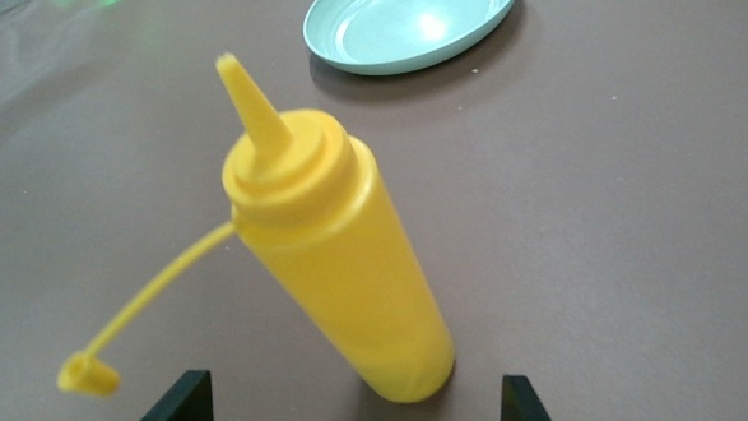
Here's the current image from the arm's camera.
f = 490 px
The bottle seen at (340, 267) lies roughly 4.5cm from the fingertips.
